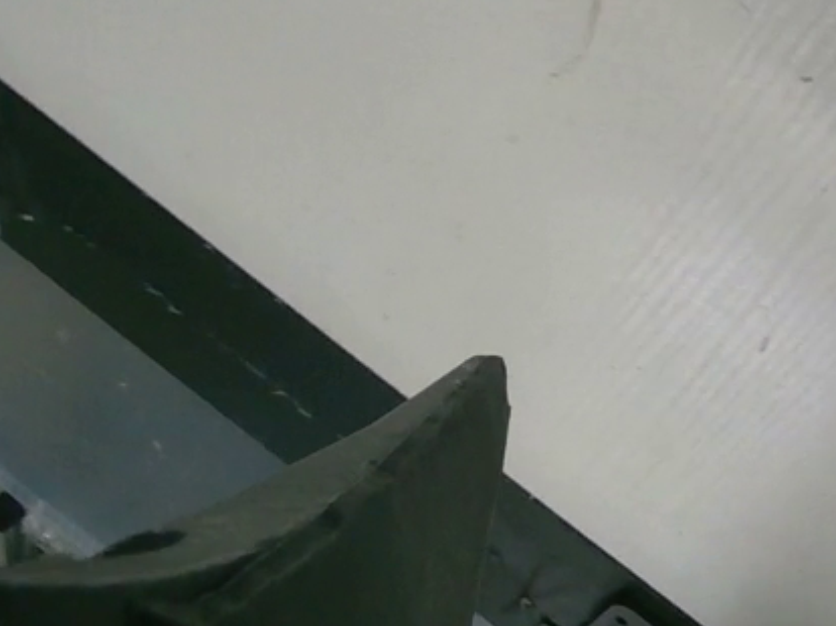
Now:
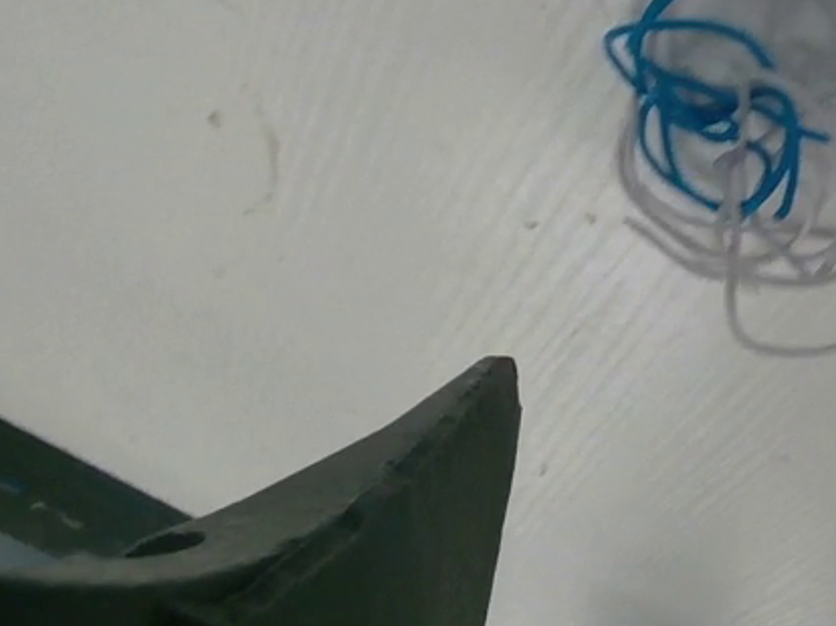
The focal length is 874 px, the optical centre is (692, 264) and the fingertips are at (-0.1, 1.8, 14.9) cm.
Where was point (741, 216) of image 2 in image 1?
out of view
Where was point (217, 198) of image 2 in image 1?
[532, 62]
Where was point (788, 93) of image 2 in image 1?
out of view
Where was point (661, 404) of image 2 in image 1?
out of view
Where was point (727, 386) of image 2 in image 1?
out of view
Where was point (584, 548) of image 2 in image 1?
[783, 439]
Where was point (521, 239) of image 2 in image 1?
[795, 93]
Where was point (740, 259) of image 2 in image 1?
out of view
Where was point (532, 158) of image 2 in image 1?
[820, 14]
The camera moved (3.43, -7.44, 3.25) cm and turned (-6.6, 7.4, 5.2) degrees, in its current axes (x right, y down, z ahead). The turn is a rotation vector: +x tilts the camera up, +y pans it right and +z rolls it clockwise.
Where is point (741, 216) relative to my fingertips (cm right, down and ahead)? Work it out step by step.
In image 1: out of view, so can't triangulate
Depth by eye ≈ 19.7 cm
Right of the camera = (x − centre x) × depth / focal length = (741 − 692) × 19.7 / 874 = 1.1 cm
Down from the camera = (y − centre y) × depth / focal length = (216 − 264) × 19.7 / 874 = -1.1 cm
Offset = (right, down, depth) − fingertips = (1.1, -1.1, 19.7) − (-0.1, 1.8, 14.9) = (1.2, -2.9, 4.8) cm
Between the fingers? no
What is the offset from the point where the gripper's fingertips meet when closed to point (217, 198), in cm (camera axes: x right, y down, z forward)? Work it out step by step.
In image 1: (532, 62)
Lens distortion: small
Corrected for the turn = (532, 62) rotated by (6.6, -7.4, -5.2) degrees = (380, -35)
Parallax in y = -35 − 198 = -233 px
Pixels from centre = -35 − 264 = -299 px
Depth = (focal length × move down − pixels from centre × move ahead) / parallax = (874 × (-7.44) − (-299) × 3.25) / (-233) = (-6502.56 − (-971.75)) / (-233) = -5530.81 / (-233) = 23.7 cm
Right of the camera = (x − centre x) × depth / focal length = (217 − 692) × 23.7 / 874 = -12.9 cm
Down from the camera = (y − centre y) × depth / focal length = (198 − 264) × 23.7 / 874 = -1.8 cm
Offset = (right, down, depth) − fingertips = (-12.9, -1.8, 23.7) − (-0.1, 1.8, 14.9) = (-12.8, -3.6, 8.8) cm
Between the fingers? no
